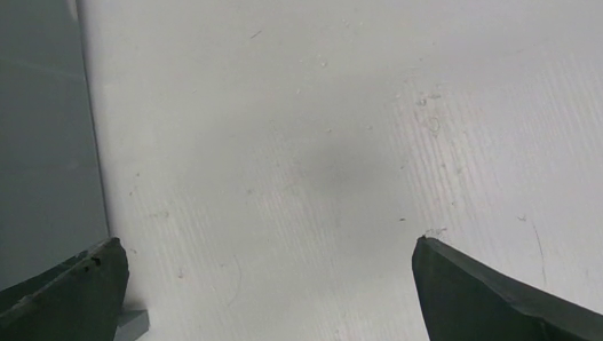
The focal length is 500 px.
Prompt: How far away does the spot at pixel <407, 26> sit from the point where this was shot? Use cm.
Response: around 36.0 cm

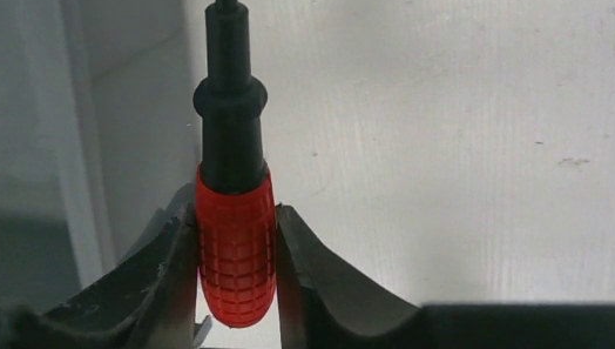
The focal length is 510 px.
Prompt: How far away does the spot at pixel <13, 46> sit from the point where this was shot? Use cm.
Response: around 35.2 cm

